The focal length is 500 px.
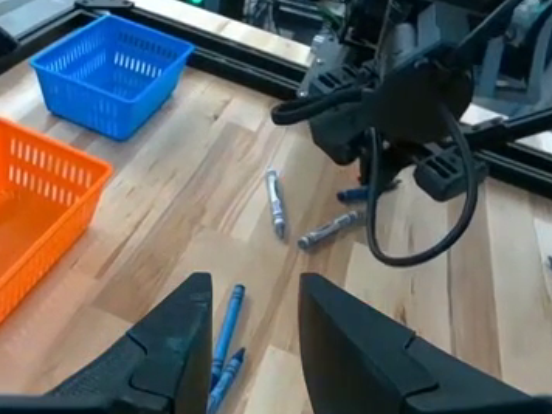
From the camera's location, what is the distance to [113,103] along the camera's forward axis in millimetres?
449

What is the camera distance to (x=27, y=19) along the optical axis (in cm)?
239.2

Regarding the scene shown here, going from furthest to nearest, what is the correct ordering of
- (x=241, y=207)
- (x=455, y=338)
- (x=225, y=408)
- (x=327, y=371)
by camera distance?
(x=241, y=207)
(x=455, y=338)
(x=225, y=408)
(x=327, y=371)

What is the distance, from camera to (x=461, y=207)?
1.857ft

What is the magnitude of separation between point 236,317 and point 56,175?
18.0 cm

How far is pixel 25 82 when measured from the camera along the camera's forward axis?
51.6cm

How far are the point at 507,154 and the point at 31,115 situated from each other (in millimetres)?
556

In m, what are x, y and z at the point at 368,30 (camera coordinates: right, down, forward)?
(0.094, -0.185, 0.543)

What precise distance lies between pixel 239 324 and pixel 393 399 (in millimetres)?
315

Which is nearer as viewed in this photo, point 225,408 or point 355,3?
point 225,408

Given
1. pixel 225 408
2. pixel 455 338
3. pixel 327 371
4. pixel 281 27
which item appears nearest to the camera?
pixel 327 371

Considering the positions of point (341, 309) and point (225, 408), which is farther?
point (225, 408)

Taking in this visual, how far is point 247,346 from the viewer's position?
0.358 meters

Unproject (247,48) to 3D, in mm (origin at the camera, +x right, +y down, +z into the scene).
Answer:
(-41, -212, 676)

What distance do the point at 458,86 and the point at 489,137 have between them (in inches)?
11.86

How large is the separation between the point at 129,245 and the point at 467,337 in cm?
28.4

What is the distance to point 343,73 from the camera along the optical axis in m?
0.471

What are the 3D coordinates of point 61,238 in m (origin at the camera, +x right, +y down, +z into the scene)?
(-0.152, 0.022, 0.339)

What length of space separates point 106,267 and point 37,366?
0.093m

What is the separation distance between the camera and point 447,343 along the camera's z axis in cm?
41.5

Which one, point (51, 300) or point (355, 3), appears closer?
point (51, 300)

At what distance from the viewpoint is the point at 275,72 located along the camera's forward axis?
66.5cm

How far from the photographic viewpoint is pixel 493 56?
6.093ft
